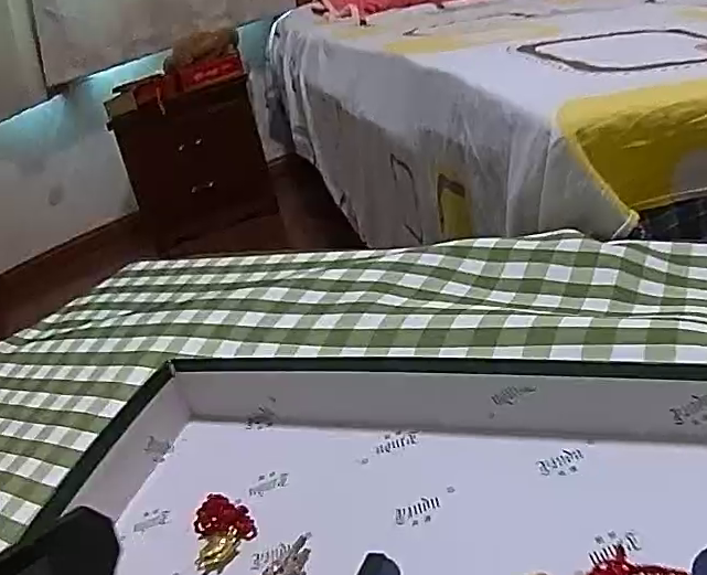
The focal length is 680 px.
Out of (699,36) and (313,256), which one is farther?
(699,36)

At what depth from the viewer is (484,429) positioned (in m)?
0.274

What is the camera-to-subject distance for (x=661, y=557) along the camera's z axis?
0.632ft

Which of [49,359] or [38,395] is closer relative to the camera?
[38,395]

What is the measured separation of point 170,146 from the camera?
2.079m

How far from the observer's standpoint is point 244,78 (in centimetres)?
204.8

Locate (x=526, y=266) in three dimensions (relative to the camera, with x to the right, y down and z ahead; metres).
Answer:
(0.106, -0.014, 0.410)

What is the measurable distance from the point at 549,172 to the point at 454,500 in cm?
28.5

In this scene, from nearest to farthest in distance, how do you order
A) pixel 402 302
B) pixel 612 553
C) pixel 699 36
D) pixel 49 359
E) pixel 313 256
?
pixel 612 553 < pixel 402 302 < pixel 49 359 < pixel 313 256 < pixel 699 36

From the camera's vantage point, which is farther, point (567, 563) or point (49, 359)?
point (49, 359)

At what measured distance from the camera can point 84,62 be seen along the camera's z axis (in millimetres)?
2137

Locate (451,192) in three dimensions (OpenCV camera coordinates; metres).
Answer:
(0.096, -0.097, 0.680)

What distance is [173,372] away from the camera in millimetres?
339

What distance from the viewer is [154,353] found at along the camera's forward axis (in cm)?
42.4

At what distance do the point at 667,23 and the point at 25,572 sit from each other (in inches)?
36.02

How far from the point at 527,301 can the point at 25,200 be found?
2.458m

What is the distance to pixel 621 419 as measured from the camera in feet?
0.803

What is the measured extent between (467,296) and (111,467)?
8.78 inches

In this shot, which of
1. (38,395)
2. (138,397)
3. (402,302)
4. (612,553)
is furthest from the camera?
(38,395)

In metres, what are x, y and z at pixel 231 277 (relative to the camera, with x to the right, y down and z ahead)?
(-0.105, -0.010, 0.572)

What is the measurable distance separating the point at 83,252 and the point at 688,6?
2.167m

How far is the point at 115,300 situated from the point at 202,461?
33.5cm

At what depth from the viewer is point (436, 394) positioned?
0.912 feet
